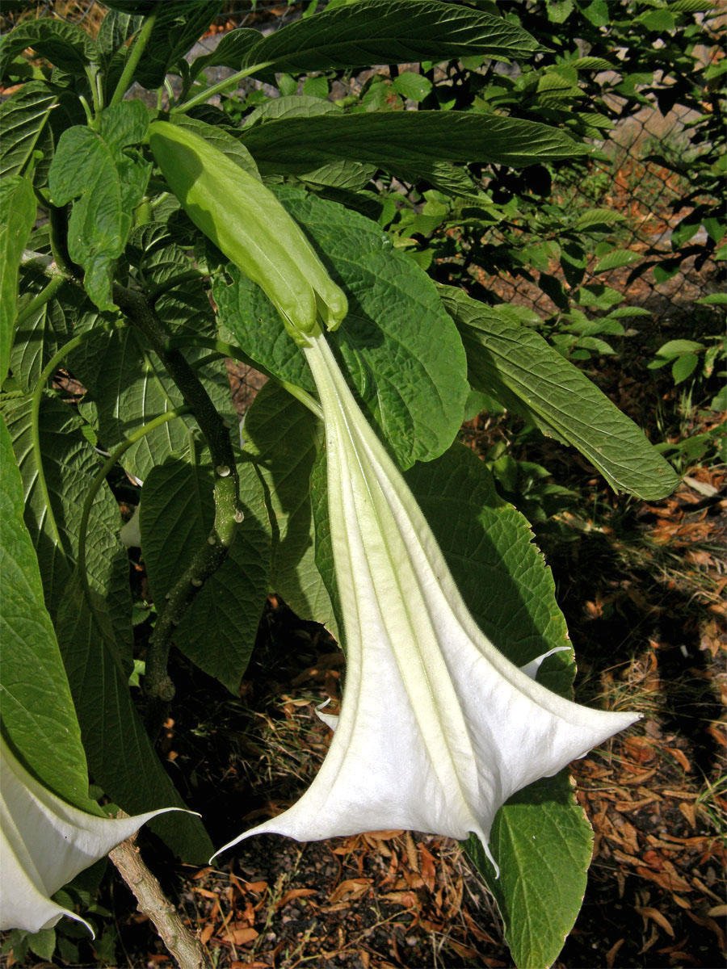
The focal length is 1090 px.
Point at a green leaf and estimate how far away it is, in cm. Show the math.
Position in the image: (405, 140)
Endpoints: (242, 140), (577, 142)
Span in the image = √((577 − 242)² + (142 − 140)²) = 335 px
Physical span ≈ 14.1 cm
Distance from the camera = focal length × physical span ÷ span in the image = 1090 × 14.1 ÷ 335 = 45.9 cm
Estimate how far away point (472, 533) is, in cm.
51.4
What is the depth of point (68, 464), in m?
0.541
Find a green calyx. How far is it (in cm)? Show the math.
Position in the image: (248, 228)
Endpoints: (153, 121), (335, 326)
Span in the image = √((335 − 153)² + (326 − 121)²) = 274 px
Physical span ≈ 9.2 cm
Distance from the camera = focal length × physical span ÷ span in the image = 1090 × 9.2 ÷ 274 = 36.6 cm
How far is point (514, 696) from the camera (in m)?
0.367
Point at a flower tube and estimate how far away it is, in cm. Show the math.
Position in the image: (417, 668)
Endpoints: (320, 334), (494, 862)
Span in the image = √((494 − 320)² + (862 − 334)²) = 556 px
Physical span ≈ 18.4 cm
Distance from the camera = focal length × physical span ÷ span in the image = 1090 × 18.4 ÷ 556 = 36.1 cm
